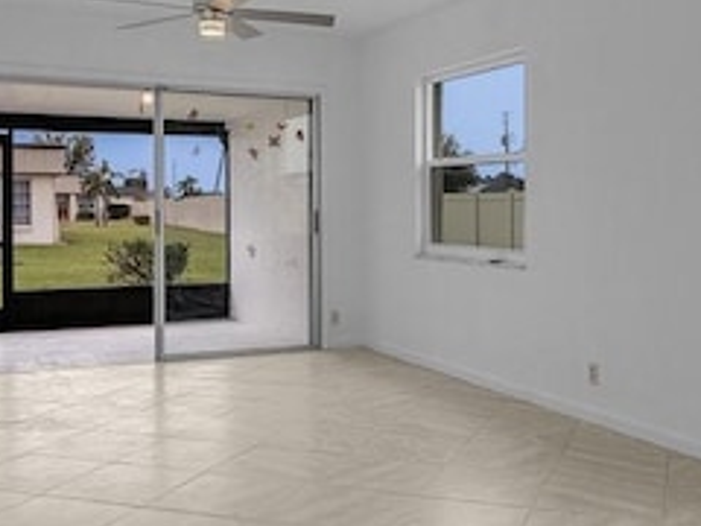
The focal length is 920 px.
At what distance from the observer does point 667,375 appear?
4.49 meters

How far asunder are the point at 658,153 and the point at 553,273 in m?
1.10

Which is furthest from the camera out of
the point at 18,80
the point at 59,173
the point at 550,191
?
the point at 59,173

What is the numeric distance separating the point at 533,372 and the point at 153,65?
3.62m

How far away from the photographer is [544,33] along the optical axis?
532 cm

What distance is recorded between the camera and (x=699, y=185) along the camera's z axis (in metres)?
4.24

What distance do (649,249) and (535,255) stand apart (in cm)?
102

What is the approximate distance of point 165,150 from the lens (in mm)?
7147

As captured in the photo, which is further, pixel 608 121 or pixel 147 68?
pixel 147 68

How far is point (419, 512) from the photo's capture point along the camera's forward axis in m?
3.58

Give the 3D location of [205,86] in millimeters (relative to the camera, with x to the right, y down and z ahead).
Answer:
(-1107, -1377, 7134)

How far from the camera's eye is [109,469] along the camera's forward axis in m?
4.22

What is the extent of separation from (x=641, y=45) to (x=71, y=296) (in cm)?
701

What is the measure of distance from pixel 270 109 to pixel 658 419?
4329 mm

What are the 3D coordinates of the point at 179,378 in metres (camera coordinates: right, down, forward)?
(-1.17, 0.79, 6.50)

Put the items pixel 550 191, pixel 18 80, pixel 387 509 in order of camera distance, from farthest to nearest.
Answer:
pixel 18 80 → pixel 550 191 → pixel 387 509

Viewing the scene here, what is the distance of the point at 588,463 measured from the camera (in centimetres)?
425

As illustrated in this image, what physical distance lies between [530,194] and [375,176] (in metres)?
2.21

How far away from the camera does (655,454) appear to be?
14.4ft

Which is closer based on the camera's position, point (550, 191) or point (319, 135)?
point (550, 191)

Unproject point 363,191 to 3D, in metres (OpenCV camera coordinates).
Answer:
(0.12, -0.61, 7.68)

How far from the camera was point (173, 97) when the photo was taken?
7.19m

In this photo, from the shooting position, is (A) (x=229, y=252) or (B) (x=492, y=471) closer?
(B) (x=492, y=471)
